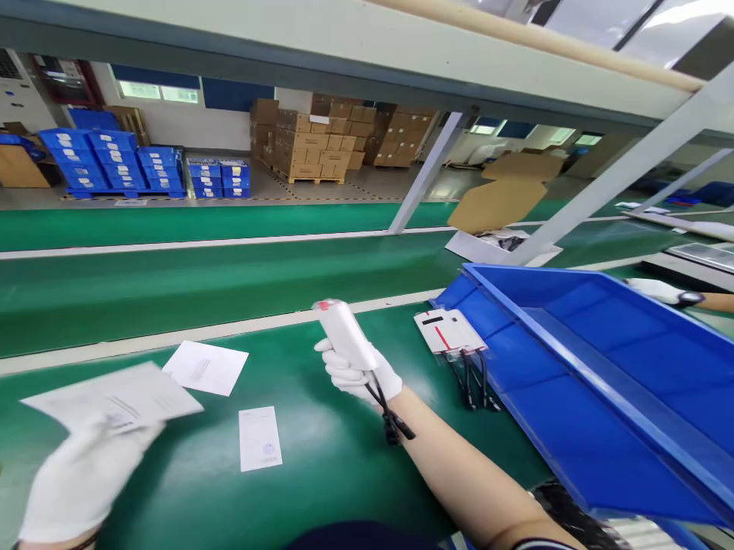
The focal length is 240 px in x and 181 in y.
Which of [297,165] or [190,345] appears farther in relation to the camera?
[297,165]

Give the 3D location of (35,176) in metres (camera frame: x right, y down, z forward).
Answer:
(-3.250, -1.342, 1.502)

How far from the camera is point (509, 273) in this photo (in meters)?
0.67

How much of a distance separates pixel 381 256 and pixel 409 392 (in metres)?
0.68

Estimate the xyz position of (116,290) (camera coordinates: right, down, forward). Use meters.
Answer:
(-0.575, 0.049, 0.414)

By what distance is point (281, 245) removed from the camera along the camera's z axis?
2.528 feet

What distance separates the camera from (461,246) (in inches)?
40.24

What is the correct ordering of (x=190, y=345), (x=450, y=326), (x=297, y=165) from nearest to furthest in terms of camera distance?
(x=190, y=345), (x=450, y=326), (x=297, y=165)

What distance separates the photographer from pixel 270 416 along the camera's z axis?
1.127 ft

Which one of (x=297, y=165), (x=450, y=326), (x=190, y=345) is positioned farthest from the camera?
(x=297, y=165)

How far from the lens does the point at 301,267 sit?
72.3cm

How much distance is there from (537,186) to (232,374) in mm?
1230

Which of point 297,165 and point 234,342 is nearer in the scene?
point 234,342

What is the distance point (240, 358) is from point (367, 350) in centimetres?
24.9

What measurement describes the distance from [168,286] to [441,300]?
0.68 metres

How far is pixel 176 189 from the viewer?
2.30 meters

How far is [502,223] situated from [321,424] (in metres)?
1.06

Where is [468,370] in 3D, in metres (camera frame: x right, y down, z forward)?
(0.177, 0.239, 0.534)

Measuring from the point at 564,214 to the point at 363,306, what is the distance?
20.07 inches

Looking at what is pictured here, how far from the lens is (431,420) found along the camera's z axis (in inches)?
14.24

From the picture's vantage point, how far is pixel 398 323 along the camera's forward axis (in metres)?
0.62

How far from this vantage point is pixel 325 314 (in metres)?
0.35
